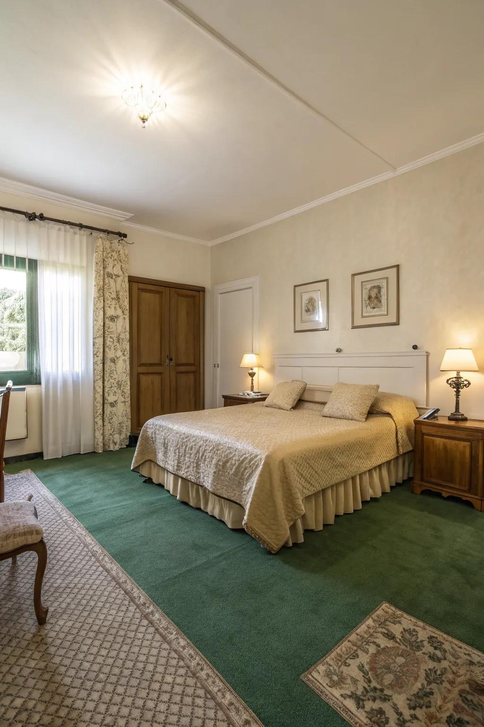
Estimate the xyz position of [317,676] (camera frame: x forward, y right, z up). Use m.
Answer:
(1.31, 0.27, -1.13)

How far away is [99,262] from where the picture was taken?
451cm

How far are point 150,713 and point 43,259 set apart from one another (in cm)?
422

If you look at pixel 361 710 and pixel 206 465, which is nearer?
pixel 361 710

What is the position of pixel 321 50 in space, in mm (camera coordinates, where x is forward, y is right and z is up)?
(2225, 490, 1921)

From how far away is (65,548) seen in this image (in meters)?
2.24

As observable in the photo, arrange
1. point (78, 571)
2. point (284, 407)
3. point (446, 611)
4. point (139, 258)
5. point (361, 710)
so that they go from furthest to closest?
point (139, 258) > point (284, 407) > point (78, 571) > point (446, 611) > point (361, 710)

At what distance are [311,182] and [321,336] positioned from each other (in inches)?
67.2

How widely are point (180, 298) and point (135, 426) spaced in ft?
6.67

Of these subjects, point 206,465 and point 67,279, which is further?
point 67,279

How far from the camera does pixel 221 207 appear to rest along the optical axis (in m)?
4.59

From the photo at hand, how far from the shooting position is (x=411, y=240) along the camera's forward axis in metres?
3.58

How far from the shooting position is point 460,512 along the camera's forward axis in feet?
8.95

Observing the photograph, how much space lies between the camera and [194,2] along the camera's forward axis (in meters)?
1.92

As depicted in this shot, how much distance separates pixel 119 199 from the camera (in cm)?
435

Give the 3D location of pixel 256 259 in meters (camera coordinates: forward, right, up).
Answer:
(5.21, 0.21, 1.49)

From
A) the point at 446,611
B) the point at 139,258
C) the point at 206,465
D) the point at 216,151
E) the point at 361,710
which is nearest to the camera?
the point at 361,710

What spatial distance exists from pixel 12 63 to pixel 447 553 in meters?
4.06

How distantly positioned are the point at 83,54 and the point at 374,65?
6.03ft

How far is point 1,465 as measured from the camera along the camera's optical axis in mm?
2064

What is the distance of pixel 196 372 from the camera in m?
5.82

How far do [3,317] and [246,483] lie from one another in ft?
10.9

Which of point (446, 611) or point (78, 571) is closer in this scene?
point (446, 611)
